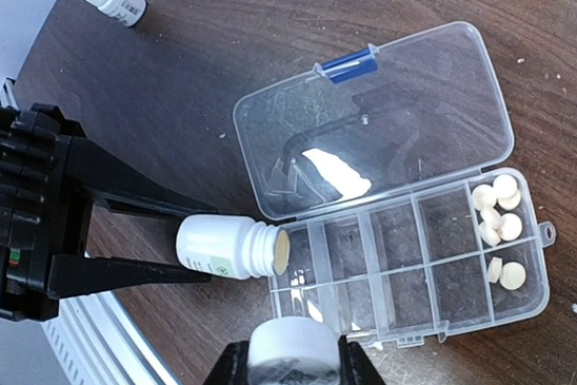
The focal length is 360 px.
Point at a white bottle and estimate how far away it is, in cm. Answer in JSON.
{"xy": [231, 246], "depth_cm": 15.0}
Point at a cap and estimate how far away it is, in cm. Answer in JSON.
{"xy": [294, 361], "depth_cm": 7.5}
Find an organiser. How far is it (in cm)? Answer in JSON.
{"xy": [410, 264], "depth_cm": 15.7}
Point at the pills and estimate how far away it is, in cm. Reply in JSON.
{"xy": [511, 227], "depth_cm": 13.5}
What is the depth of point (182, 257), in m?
0.158
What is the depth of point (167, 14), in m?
0.291
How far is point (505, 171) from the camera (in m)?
0.141
